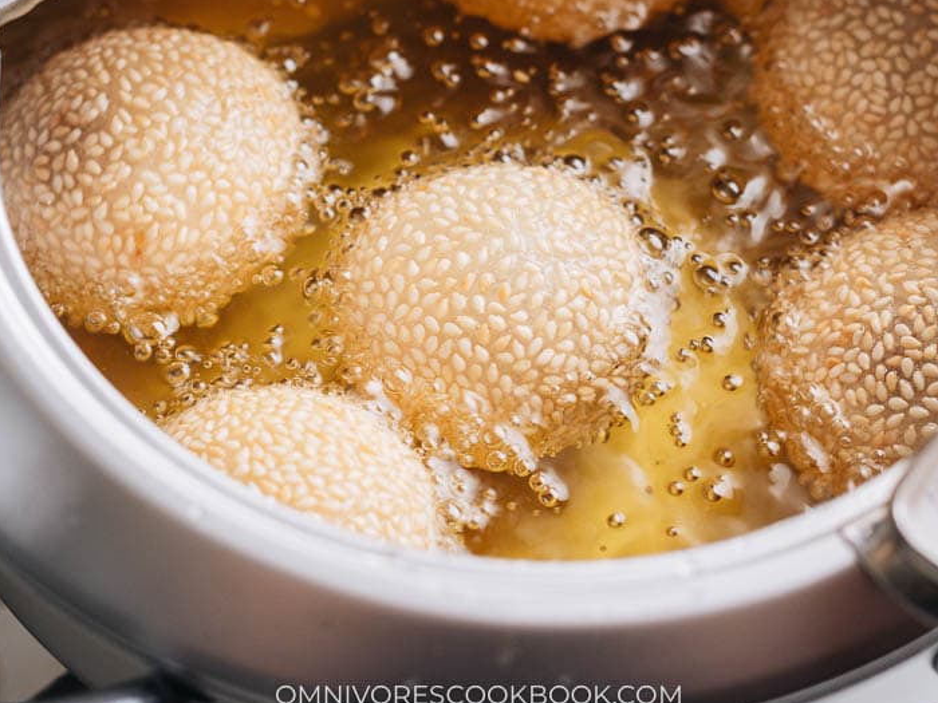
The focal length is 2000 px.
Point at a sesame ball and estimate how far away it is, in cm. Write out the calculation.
Pixel: (496, 308)
Opposite edges: (332, 281), (650, 334)
Size in the image = √((650 - 332)² + (334 - 281)²) = 322 px
True size ≈ 5.7 cm
Distance from the camera = focal length · true size / size in the image = 2000 · 5.7 / 322 = 35.4 cm
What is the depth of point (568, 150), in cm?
39.6
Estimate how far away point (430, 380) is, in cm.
35.3
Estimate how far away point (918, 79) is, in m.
0.376
